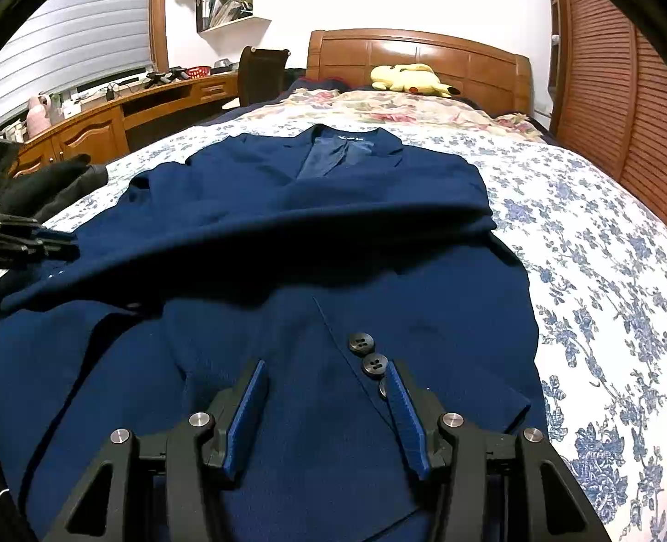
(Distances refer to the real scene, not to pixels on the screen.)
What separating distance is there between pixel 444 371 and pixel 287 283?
0.093 m

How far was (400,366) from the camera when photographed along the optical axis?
0.102 metres

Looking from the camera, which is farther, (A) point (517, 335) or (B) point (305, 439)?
(A) point (517, 335)

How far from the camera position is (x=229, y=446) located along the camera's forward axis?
0.062 metres

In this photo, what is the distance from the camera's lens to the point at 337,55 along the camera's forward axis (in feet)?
4.822

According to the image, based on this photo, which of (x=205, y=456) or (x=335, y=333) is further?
(x=335, y=333)

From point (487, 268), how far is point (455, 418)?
14.1 cm

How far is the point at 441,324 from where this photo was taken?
14.4cm

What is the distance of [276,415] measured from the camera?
96 millimetres

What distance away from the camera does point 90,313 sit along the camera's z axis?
0.386 feet

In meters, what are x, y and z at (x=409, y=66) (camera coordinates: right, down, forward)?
(0.456, -1.241, 1.371)

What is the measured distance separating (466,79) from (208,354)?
75.14 inches

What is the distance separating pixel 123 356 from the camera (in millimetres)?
116

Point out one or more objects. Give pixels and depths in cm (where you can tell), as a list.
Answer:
- desk [98,119]
- dark garment [53,183]
- blue-flowered white sheet [604,256]
- yellow plush toy [411,80]: 133.5 cm
- louvred wardrobe [627,96]
- navy blue suit jacket [328,211]

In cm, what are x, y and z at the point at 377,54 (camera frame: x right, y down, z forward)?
(27.7, -135.7, 140.3)

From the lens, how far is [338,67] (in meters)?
1.500

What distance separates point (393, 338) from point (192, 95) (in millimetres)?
1873

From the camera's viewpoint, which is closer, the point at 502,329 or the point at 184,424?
the point at 184,424
